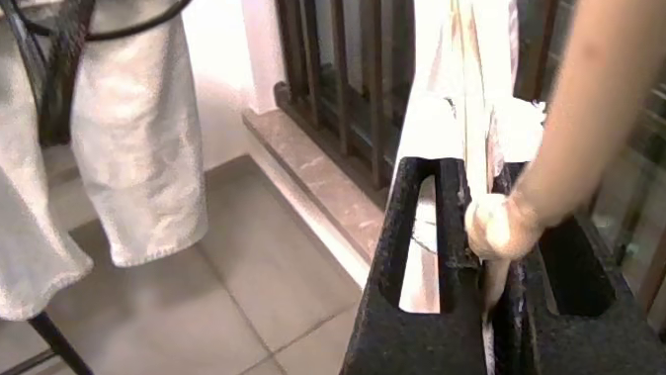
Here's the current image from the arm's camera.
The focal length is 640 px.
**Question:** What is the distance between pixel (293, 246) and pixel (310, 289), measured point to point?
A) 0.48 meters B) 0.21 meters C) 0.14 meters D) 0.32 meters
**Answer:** C

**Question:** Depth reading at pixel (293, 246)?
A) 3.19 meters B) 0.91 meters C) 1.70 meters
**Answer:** C

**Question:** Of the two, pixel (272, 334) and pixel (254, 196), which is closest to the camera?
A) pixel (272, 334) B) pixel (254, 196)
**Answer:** A

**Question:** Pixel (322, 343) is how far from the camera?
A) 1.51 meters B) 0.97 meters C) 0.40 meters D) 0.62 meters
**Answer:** A

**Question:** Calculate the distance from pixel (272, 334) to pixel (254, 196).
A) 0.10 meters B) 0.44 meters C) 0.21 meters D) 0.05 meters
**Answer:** B

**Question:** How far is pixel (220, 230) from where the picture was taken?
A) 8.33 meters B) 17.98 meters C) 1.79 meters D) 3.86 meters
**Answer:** C

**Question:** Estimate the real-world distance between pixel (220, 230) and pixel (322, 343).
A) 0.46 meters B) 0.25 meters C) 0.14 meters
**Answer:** A

